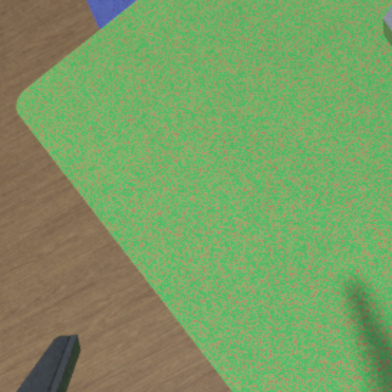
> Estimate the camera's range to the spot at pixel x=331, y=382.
33.2 cm
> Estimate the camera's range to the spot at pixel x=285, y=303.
35.7 cm
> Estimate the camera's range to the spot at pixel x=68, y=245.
143.6 cm
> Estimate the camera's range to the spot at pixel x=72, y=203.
147.7 cm
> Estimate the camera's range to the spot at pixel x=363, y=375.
32.8 cm
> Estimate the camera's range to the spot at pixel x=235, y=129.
41.3 cm
